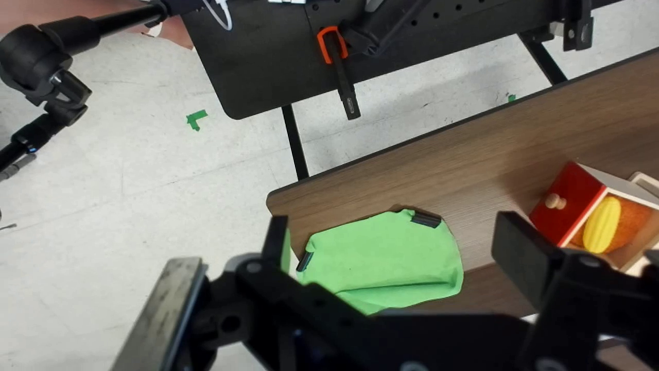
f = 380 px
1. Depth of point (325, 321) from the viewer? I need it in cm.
8.4 centimeters
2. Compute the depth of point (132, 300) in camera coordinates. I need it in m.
1.730 meters
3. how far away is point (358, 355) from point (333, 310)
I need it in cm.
1.5 centimeters
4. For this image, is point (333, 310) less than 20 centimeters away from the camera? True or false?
true
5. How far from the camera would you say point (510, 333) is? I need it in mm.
87 millimeters
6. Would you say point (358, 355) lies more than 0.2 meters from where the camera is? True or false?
false
